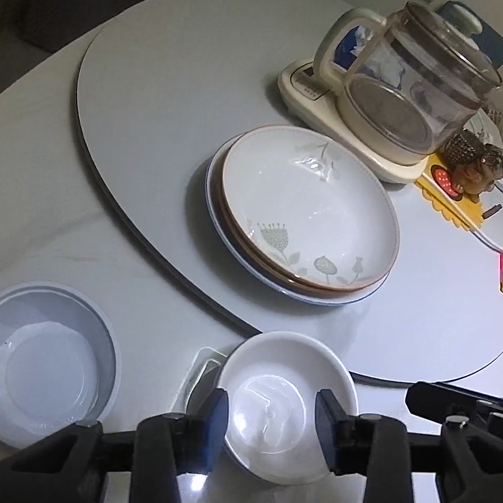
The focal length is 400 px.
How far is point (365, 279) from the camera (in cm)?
34.2
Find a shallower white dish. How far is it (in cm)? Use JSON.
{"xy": [345, 297], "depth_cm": 33.9}
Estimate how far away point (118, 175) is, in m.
0.336
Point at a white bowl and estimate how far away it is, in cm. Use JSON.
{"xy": [39, 359], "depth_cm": 26.7}
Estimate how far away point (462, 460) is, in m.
0.077
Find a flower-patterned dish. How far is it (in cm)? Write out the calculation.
Position in the image: (300, 197)
Endpoints: (239, 137), (380, 278)
Span in the image = sqrt((380 - 239)^2 + (278 - 137)^2) = 199 px
Actual span ≈ 18.2 cm
Depth = focal length * actual span / span in the image = 400 * 18.2 / 199 = 36.6 cm
